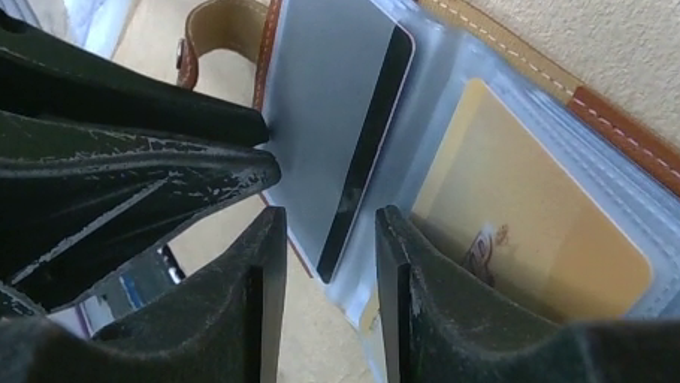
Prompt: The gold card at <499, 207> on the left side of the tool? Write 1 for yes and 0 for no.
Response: 0

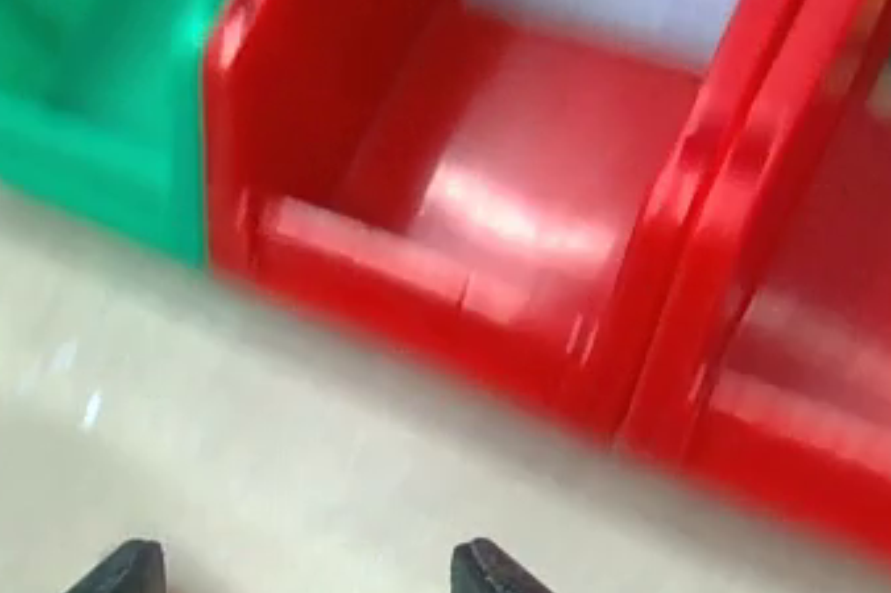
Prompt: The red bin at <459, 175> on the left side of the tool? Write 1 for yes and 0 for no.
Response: 0

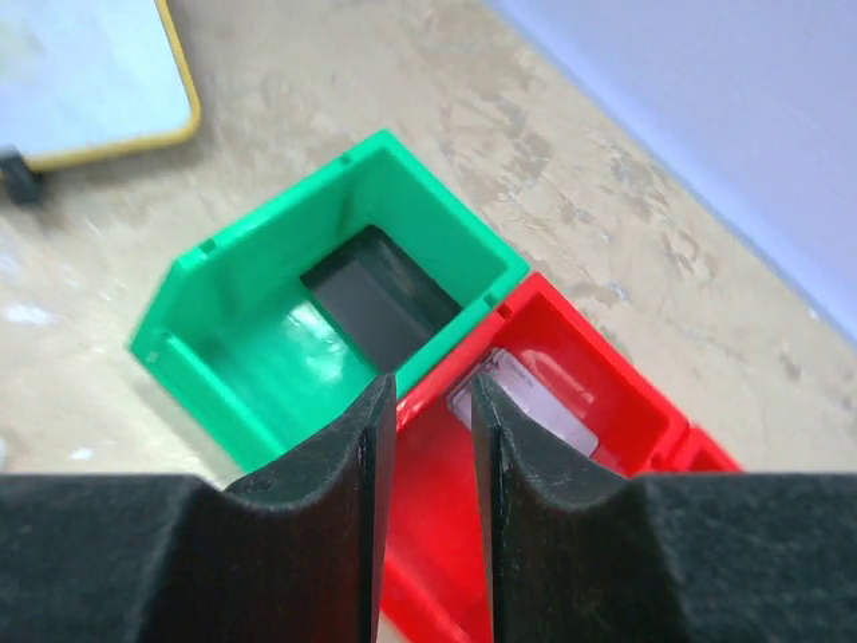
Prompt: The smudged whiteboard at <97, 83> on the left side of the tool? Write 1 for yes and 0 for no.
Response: 1

